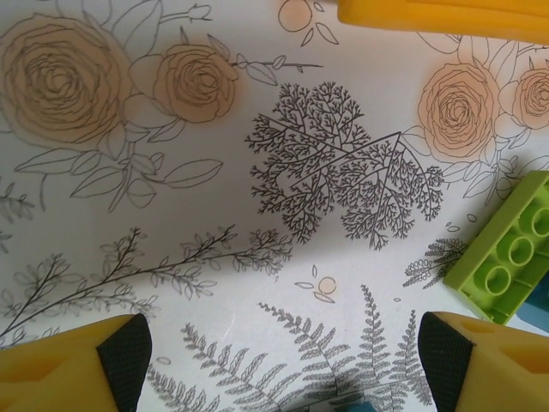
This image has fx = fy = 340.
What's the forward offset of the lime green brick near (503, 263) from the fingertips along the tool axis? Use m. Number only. 0.049
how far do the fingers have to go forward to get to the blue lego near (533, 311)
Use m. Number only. 0.042
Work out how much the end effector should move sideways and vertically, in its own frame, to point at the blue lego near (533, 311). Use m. 0.110 to the right and 0.033 down
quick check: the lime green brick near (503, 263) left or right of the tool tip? right
